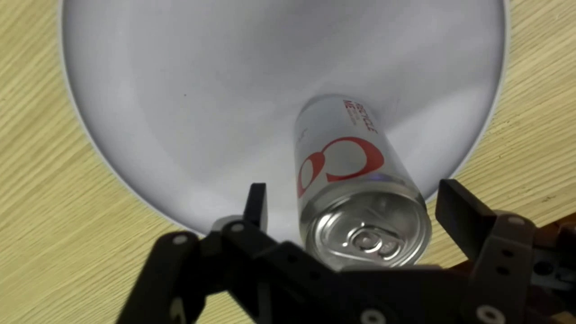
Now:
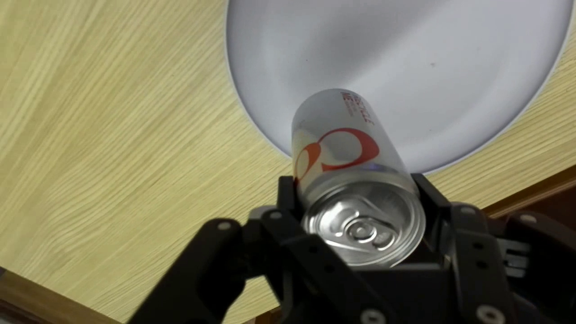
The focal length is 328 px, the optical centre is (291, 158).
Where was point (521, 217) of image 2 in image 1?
on the gripper
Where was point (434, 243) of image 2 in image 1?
moved
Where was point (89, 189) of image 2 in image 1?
out of view
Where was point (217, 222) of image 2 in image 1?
on the gripper
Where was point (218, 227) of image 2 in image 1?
on the gripper
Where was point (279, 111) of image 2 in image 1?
[152, 157]
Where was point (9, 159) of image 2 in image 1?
out of view
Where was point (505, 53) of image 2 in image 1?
[427, 110]
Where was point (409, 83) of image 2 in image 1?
hidden
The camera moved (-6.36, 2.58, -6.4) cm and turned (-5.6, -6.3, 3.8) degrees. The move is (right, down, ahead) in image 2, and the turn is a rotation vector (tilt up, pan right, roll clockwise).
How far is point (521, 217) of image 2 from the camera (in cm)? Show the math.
Match in image 1: it moves with the camera, so can't triangulate
Depth by eye ≈ 11.8 cm
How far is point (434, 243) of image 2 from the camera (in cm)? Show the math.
Match in image 1: it moved, so can't triangulate
Depth by eye ≈ 13.7 cm
